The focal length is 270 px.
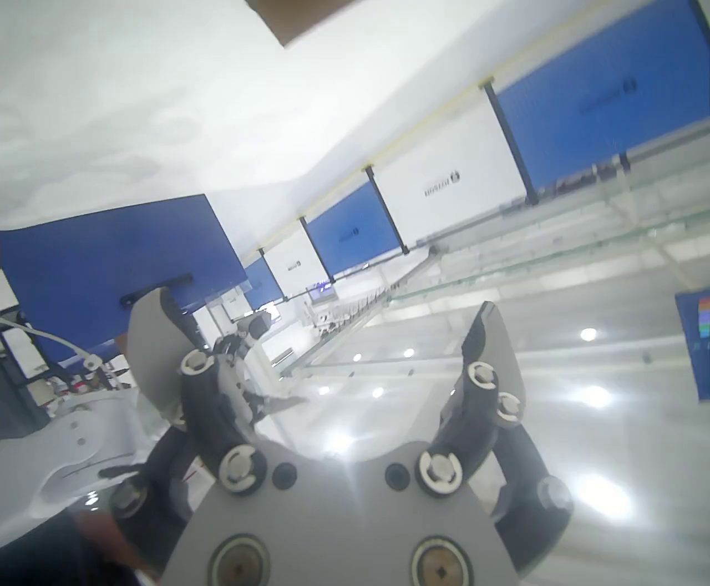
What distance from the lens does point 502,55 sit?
2028mm

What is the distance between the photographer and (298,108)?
41.4 cm

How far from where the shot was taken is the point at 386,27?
12.63 inches

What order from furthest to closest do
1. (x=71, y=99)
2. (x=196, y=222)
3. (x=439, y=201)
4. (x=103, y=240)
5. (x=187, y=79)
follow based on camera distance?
1. (x=439, y=201)
2. (x=196, y=222)
3. (x=103, y=240)
4. (x=187, y=79)
5. (x=71, y=99)

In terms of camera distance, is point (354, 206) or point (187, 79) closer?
point (187, 79)

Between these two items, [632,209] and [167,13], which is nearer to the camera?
[167,13]

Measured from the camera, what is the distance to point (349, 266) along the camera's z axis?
415.7cm

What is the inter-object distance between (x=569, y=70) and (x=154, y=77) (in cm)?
318.1

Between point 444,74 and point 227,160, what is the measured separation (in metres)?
2.346

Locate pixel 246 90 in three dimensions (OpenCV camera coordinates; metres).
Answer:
(-0.125, -0.254, 0.322)

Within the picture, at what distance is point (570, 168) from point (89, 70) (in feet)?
10.360

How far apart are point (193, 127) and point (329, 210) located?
3.759m

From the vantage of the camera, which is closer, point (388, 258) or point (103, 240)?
point (103, 240)

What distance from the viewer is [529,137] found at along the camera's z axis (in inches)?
92.44

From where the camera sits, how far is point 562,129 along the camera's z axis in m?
2.183

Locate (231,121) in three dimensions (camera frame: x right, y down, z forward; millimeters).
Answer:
(-163, -244, 369)

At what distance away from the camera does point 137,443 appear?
273mm

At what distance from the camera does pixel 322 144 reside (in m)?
0.590

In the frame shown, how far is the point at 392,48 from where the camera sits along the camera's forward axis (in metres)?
0.367

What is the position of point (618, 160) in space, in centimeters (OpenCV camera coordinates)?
(250.4, -122.3, 223.8)

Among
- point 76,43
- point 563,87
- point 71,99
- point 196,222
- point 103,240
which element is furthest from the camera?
point 563,87

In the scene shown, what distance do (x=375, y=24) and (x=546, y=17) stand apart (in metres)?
2.518

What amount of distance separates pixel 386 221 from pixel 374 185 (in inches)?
19.39
